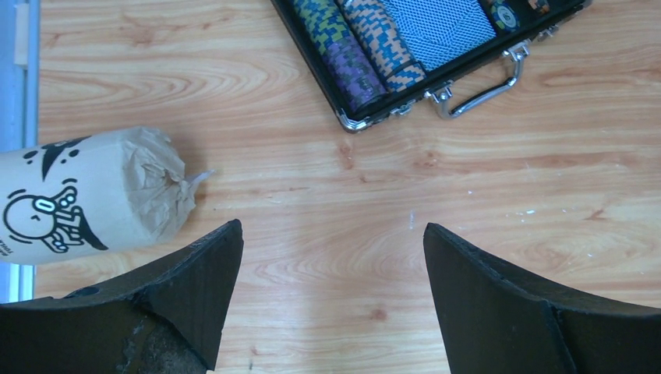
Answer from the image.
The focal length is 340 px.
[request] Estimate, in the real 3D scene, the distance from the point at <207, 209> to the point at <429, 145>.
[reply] About 24.6 cm.
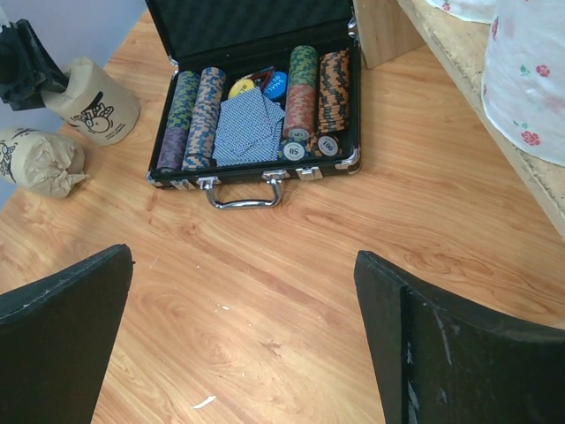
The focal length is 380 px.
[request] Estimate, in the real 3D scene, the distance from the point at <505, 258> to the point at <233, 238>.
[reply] About 30.2 cm.
